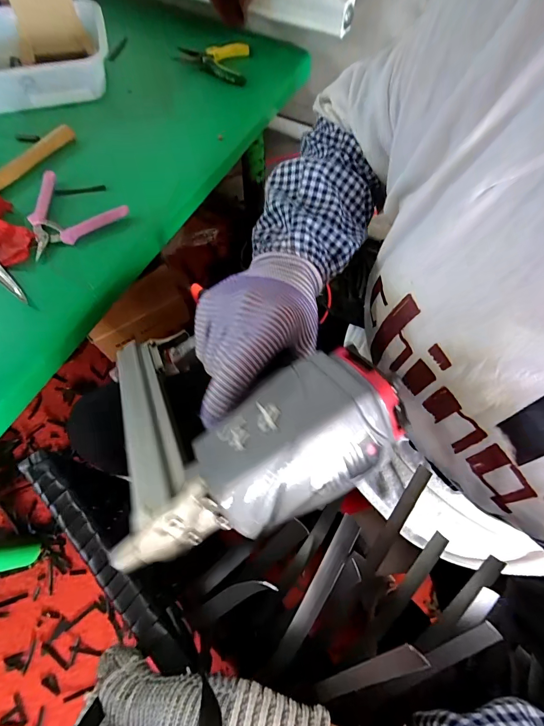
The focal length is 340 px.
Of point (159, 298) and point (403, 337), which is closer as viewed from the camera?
point (403, 337)

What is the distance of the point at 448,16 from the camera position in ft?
0.73

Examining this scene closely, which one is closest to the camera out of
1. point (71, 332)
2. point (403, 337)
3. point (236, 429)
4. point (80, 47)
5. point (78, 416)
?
point (236, 429)

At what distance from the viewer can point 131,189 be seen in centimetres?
60.3

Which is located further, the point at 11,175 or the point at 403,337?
the point at 11,175

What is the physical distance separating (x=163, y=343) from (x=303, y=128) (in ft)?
2.52

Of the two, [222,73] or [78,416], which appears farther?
[222,73]

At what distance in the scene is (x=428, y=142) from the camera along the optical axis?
0.25 meters

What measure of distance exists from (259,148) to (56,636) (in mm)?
1113

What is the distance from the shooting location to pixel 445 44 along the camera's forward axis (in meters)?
0.23

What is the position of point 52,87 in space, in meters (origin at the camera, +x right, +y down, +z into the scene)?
(-0.345, -0.433, 0.541)

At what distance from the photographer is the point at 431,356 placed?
0.24m

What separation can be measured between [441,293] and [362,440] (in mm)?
135

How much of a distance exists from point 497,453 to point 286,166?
292mm

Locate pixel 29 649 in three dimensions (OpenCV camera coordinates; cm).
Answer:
(-47.2, 55.7, 66.7)

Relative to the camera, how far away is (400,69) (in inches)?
10.28

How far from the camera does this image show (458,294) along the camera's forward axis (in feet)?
0.76

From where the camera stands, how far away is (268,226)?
31.4 centimetres

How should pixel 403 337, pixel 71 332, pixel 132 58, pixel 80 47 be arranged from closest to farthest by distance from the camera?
1. pixel 403 337
2. pixel 71 332
3. pixel 132 58
4. pixel 80 47

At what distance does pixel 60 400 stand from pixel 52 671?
0.54 meters

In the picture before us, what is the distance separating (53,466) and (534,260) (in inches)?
12.91

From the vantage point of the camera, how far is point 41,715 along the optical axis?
0.63 m

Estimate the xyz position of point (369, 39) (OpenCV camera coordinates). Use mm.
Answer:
(173, -575, 614)
